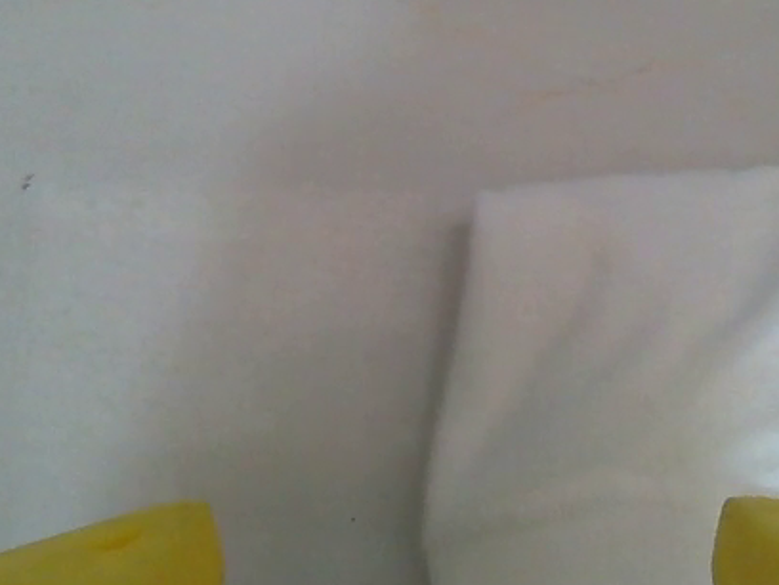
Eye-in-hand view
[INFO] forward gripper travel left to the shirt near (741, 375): 6.5 centimetres
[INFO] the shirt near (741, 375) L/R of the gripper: Right
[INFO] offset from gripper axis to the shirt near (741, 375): 5.9 centimetres right, 2.0 centimetres down
